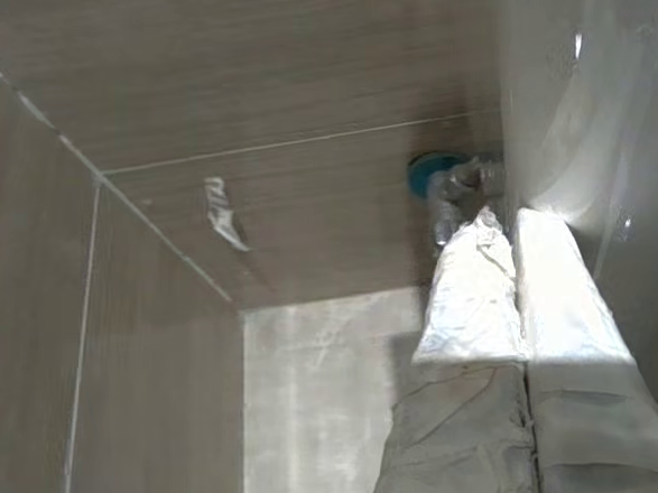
Q: Is pixel 214,54 or is pixel 353,211 the farther one from the camera?
A: Pixel 353,211 sits farther back.
Q: What's the range from the camera to pixel 65,349?
A: The depth is 52.7 centimetres.
Q: Where along the depth axis is pixel 295,197, counting from the camera?
A: About 60.6 centimetres from the camera.
Q: How far apart are pixel 295,197 and pixel 207,185 in real space, point to point?
A: I get 7.0 centimetres.
Q: What is the distance between pixel 65,349 and pixel 353,211, measured point to point?
A: About 24.8 centimetres apart.
Q: What's the as-the-crow-flies distance from pixel 43,490 to pixel 417,107?
A: Best guess: 34.5 centimetres.
Q: Depth to pixel 43,490, please.
A: About 47.2 centimetres.
